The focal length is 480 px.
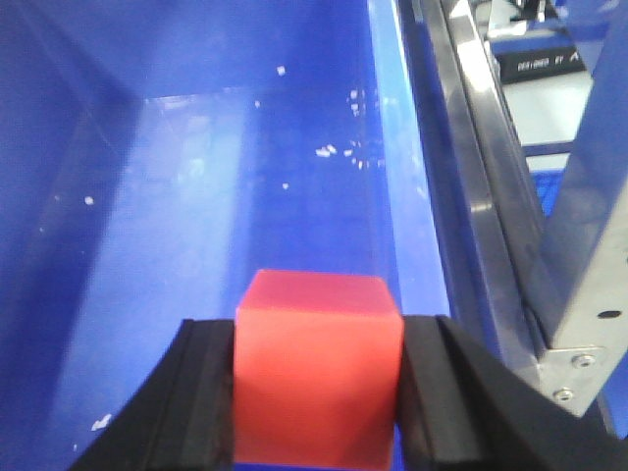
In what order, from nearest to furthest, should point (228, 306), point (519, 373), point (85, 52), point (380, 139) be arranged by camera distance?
1. point (380, 139)
2. point (519, 373)
3. point (228, 306)
4. point (85, 52)

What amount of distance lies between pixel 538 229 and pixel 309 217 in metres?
0.183

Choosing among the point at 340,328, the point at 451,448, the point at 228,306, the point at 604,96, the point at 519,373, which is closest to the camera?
the point at 451,448

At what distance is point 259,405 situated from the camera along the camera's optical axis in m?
0.096

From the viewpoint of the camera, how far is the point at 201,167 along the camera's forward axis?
473 mm

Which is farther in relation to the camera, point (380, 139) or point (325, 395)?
point (380, 139)

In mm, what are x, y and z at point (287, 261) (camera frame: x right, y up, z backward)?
(-22, -36, -400)

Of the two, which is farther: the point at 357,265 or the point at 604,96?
the point at 357,265

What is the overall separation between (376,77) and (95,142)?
35.1 centimetres

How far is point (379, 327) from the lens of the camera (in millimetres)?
94

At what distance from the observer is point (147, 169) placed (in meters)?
0.479

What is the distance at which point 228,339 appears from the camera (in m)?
0.099

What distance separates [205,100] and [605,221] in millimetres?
419

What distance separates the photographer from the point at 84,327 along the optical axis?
38.4cm

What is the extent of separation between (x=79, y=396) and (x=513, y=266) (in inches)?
12.98

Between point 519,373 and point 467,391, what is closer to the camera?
point 467,391

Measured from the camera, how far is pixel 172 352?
0.094 meters

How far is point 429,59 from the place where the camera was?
0.577 m

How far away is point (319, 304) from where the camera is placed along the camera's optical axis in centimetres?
9.9

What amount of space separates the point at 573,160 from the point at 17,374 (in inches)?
15.80

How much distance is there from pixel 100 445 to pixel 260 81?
1.595 feet

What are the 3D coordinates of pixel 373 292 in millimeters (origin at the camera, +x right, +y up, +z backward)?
(14, -18, -113)

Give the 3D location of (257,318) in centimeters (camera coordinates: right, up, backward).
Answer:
(-1.1, -1.9, -9.3)
